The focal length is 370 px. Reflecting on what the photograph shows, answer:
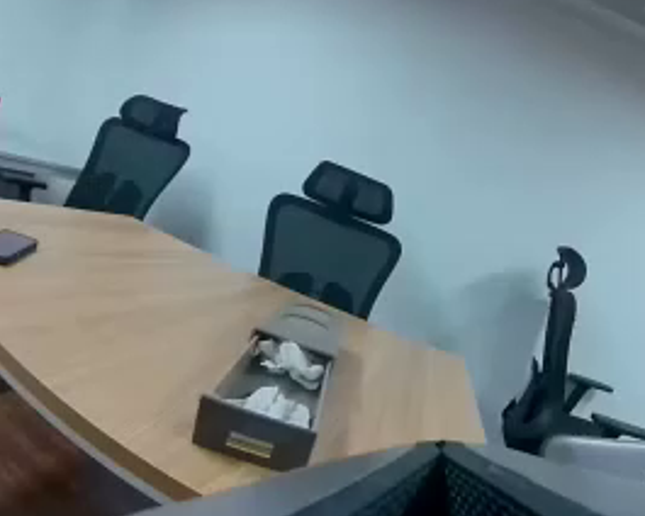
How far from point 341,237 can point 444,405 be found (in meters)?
0.886

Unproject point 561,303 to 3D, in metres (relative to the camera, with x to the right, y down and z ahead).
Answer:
(0.859, 0.166, 1.143)

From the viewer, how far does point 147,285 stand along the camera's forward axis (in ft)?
2.301

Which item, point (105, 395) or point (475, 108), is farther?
point (475, 108)

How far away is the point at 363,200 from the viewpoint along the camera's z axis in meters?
1.425

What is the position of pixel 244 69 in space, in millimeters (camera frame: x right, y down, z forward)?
(-482, -1070, 2053)

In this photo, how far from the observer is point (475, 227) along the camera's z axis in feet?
5.482

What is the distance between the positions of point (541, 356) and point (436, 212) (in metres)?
0.900

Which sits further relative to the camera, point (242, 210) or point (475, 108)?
point (242, 210)

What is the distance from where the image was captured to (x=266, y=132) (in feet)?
6.566

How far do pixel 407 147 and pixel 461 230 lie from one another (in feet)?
1.640

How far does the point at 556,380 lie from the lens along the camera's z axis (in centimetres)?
111.0

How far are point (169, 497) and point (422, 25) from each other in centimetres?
216.2

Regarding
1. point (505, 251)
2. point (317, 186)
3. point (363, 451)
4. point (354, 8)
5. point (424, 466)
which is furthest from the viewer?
point (354, 8)

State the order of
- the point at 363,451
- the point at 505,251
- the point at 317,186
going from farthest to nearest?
the point at 505,251 > the point at 317,186 > the point at 363,451

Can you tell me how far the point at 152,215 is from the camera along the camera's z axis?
86.17 inches

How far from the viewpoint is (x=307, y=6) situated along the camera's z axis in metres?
1.956

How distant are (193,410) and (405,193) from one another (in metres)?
1.570

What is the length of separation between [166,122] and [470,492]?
1.913 m

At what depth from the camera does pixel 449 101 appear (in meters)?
1.713

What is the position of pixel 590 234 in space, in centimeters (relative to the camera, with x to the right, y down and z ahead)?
(129.6, -12.7, 148.7)

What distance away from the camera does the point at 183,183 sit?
2138mm

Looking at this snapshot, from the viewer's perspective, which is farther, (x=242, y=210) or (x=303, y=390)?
(x=242, y=210)
